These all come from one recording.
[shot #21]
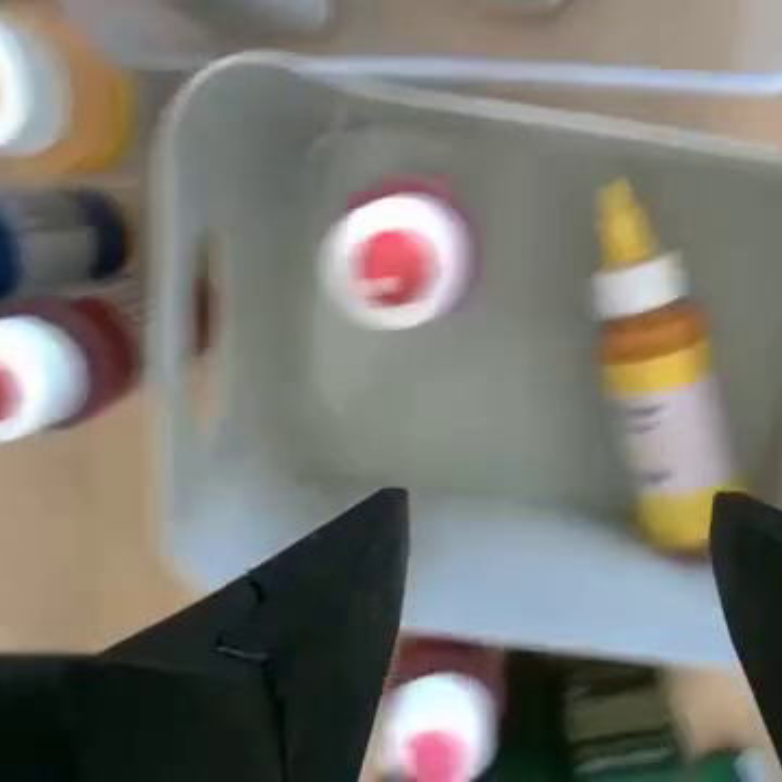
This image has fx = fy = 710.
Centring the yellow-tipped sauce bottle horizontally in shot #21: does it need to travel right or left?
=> left
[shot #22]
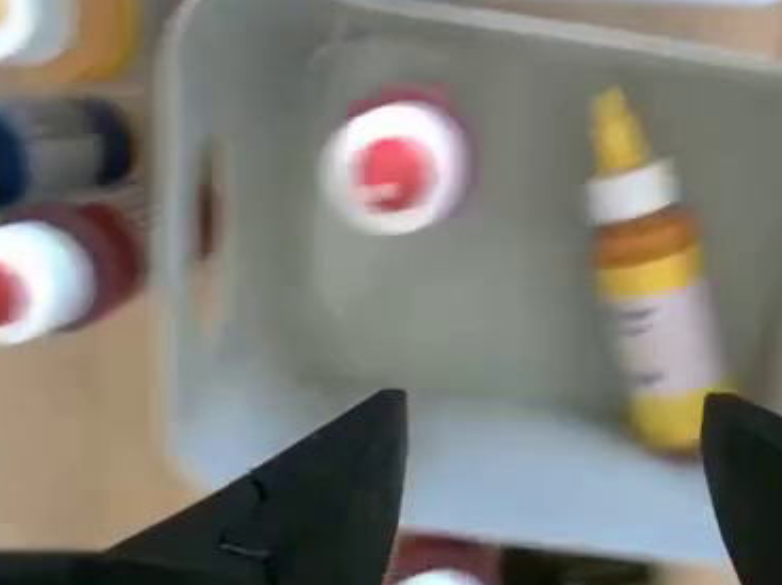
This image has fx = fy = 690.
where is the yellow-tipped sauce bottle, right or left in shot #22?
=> right
